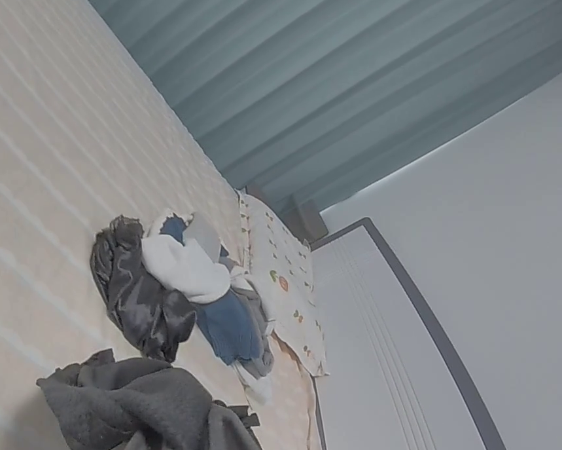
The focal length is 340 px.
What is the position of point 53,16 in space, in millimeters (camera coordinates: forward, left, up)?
(682, 568, 575)

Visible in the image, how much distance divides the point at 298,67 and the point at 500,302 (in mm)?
1282

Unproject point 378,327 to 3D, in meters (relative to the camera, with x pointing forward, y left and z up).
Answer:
(1.116, -0.331, -0.331)

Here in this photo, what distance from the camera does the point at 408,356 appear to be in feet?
3.207

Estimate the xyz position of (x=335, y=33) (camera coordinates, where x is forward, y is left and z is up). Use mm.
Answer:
(1525, -294, 898)

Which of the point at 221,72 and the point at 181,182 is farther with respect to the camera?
the point at 221,72

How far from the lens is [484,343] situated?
905 millimetres

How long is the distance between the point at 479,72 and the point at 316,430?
6.129 ft

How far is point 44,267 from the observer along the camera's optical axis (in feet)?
1.119

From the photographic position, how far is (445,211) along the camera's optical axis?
4.713ft

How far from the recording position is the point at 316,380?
105.6 cm

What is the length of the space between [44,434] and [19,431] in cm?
2.8

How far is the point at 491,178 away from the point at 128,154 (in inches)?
57.75

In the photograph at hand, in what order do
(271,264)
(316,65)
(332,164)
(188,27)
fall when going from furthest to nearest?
1. (332,164)
2. (316,65)
3. (188,27)
4. (271,264)

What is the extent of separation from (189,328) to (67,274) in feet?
0.625

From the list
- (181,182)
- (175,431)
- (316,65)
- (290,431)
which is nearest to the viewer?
(175,431)

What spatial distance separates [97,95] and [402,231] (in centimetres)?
126.6

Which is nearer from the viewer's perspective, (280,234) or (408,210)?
(280,234)

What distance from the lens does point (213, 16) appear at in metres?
1.414

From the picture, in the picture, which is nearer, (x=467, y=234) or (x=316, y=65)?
(x=467, y=234)

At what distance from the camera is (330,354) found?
3.673 ft

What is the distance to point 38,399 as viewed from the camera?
0.252 meters

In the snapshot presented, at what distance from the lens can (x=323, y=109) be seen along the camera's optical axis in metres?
1.703
